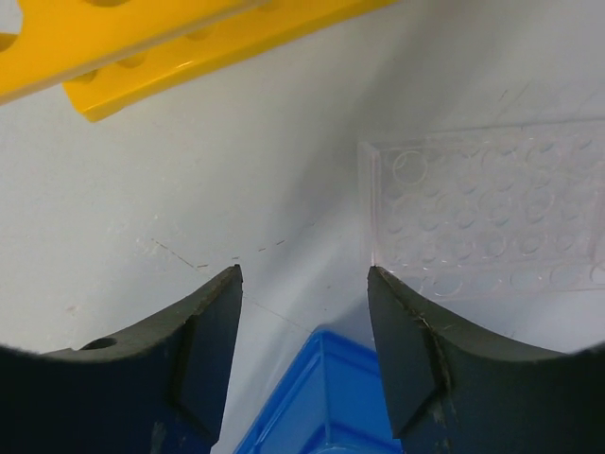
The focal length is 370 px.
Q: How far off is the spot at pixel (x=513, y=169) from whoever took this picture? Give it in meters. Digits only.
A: 0.189
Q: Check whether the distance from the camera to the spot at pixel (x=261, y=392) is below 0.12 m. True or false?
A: false
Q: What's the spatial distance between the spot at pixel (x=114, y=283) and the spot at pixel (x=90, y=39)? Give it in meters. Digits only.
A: 0.155
